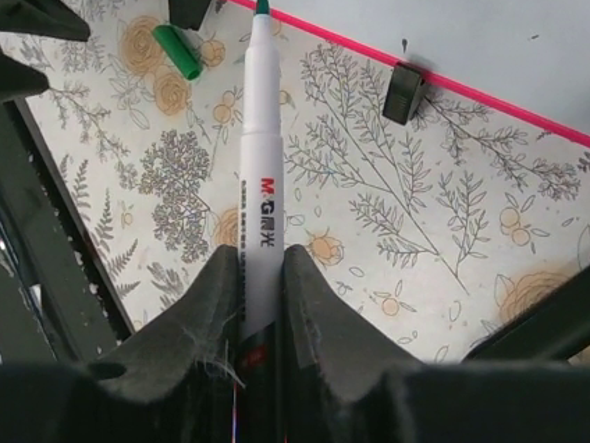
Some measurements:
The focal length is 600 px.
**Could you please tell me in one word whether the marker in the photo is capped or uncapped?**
Uncapped

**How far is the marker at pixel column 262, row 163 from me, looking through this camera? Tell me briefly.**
Looks like 13.1cm.

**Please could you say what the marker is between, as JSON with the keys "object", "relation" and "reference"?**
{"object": "marker", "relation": "between", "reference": "black gripper fingers"}

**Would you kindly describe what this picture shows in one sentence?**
A black gripper holds a white M&G marker with a green tip above a floral-patterned surface, where a small green cap lies near a pale board with a pink edge.

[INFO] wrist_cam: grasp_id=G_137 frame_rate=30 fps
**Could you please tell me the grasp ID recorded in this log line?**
The grasp ID is G_137.

